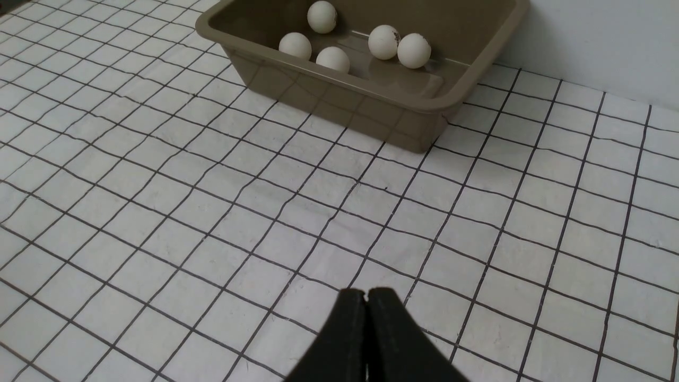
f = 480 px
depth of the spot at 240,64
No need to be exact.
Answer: 55 cm.
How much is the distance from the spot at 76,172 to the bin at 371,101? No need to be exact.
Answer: 33 cm.
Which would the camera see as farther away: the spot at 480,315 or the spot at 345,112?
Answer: The spot at 345,112.
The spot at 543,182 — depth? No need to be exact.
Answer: 47 cm.
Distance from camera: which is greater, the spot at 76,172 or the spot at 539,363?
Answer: The spot at 76,172.
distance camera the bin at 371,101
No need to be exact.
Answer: 47 cm.
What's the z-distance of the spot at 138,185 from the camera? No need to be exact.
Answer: 50 cm.
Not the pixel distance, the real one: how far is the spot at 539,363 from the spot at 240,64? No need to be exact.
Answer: 43 cm.
